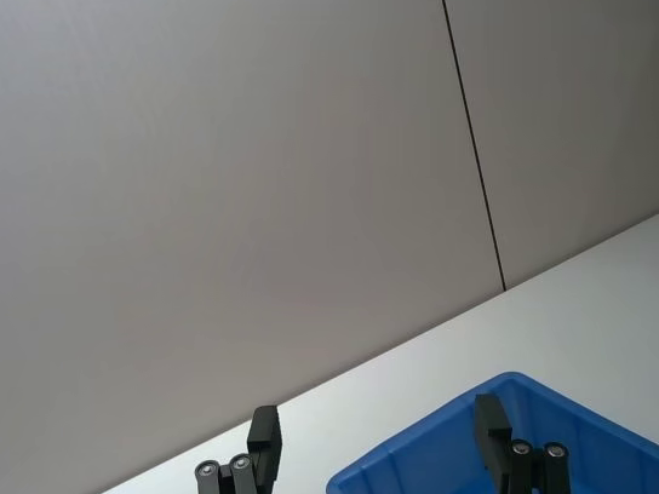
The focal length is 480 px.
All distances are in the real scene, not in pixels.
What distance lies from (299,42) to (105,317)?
35.3 centimetres

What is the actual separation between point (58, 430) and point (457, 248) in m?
0.506

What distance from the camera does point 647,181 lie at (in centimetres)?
74.4

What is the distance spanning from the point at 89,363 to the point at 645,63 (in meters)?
0.848

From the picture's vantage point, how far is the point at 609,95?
0.685m

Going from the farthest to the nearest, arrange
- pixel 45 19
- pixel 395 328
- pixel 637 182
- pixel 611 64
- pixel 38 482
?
pixel 637 182, pixel 611 64, pixel 395 328, pixel 38 482, pixel 45 19

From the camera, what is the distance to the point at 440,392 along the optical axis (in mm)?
496

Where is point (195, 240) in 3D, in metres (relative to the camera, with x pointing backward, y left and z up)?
(-0.513, 0.141, 0.007)

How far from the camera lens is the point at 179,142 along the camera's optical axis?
493mm

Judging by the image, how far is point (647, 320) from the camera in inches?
19.73

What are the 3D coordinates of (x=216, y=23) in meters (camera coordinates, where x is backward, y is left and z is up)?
(-0.489, 0.114, 0.226)

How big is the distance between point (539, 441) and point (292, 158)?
369 millimetres

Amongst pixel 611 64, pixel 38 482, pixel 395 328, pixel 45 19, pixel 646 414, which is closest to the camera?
pixel 646 414

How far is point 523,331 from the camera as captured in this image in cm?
55.7

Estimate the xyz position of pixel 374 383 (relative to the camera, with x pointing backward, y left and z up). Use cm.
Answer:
(-54.9, -5.3, -15.8)

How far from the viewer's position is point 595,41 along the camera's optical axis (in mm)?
659

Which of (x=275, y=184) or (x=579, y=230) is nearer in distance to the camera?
(x=275, y=184)

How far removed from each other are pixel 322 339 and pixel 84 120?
1.136 feet

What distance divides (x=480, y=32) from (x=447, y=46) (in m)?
0.052

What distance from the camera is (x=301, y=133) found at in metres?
0.536

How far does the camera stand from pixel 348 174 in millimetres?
564

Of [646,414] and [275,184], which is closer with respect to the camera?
[646,414]
